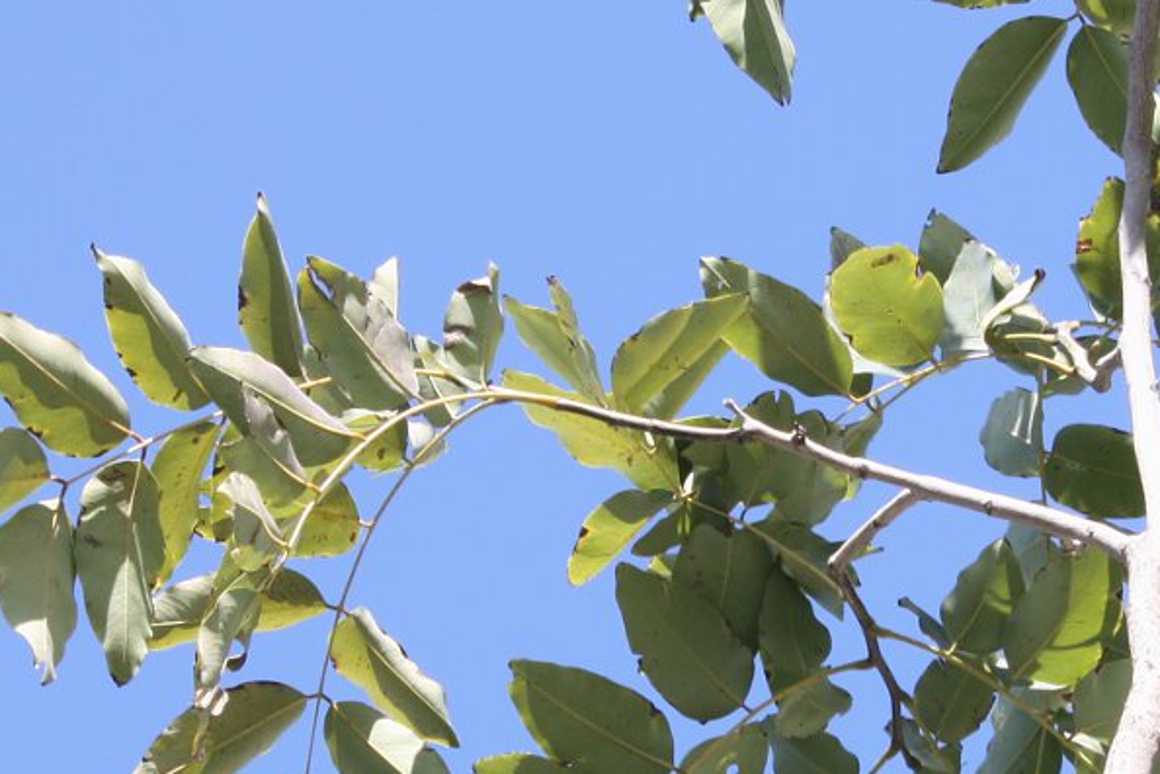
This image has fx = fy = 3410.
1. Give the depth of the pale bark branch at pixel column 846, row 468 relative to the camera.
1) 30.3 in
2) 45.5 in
2
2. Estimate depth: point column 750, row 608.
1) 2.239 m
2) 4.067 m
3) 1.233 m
3
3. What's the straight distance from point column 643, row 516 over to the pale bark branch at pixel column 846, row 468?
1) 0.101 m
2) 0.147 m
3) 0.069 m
1
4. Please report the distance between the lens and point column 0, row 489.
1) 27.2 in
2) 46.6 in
2
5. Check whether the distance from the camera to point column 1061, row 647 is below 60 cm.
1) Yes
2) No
2
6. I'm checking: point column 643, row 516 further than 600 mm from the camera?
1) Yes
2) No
1
